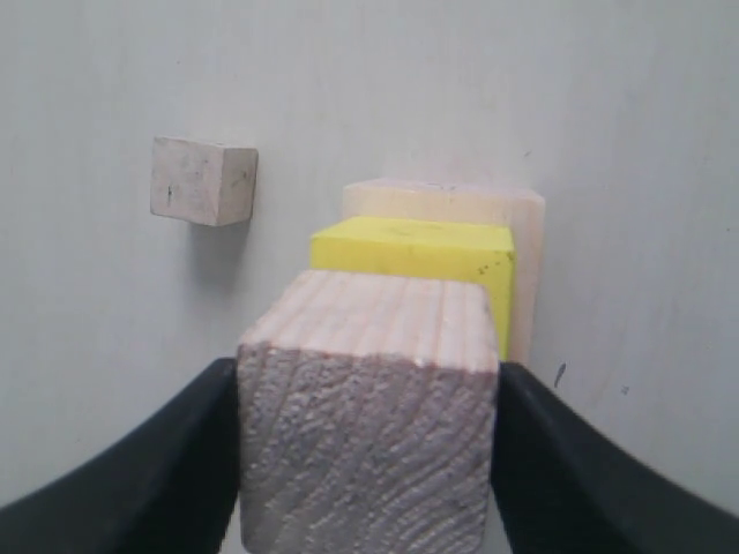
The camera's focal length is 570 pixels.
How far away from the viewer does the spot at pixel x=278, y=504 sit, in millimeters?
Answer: 67 mm
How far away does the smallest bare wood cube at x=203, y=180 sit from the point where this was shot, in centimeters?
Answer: 28 cm
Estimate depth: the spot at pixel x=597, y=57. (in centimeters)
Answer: 27 cm
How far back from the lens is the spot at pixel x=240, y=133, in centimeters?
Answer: 31 cm
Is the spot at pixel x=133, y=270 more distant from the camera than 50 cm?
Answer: no
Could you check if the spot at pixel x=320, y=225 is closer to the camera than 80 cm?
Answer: yes
